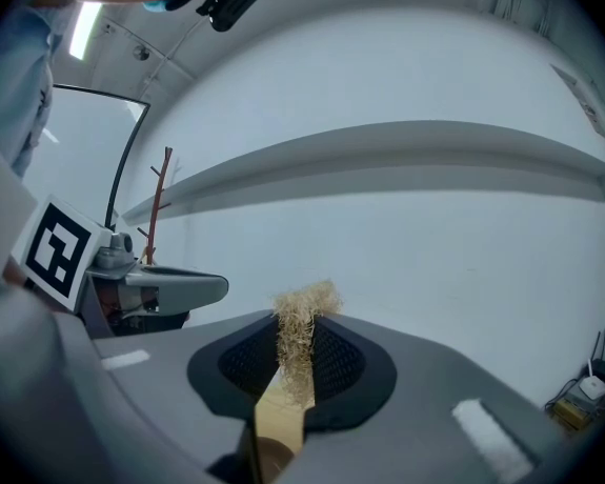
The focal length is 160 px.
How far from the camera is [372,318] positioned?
0.458 m

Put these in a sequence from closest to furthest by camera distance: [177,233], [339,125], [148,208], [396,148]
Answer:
[339,125], [396,148], [177,233], [148,208]

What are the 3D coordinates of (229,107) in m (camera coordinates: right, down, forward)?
(-0.374, -0.695, 0.618)

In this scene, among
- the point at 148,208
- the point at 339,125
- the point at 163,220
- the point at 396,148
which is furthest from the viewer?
the point at 148,208

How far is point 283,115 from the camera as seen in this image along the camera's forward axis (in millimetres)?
469

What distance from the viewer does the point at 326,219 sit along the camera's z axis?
1.786 feet

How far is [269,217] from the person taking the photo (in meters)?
0.635

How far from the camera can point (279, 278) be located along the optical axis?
0.596 m

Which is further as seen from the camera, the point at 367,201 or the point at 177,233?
the point at 177,233

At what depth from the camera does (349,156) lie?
0.517m

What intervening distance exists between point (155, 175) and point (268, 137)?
125.1cm

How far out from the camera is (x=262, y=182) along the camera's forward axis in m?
0.665

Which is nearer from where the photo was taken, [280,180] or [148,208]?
[280,180]

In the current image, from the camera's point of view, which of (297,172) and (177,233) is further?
(177,233)

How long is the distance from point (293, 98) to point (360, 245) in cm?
58.9

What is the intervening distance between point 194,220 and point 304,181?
2.401ft

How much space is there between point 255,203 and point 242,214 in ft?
0.272

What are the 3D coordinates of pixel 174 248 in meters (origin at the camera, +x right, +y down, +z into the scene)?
(-0.900, 0.060, 0.931)

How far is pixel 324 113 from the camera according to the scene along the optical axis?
40.7 centimetres

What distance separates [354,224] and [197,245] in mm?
839

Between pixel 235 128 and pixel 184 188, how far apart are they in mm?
535

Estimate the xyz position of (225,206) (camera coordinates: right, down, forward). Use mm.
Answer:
(-391, -177, 745)

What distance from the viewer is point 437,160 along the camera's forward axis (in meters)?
0.400
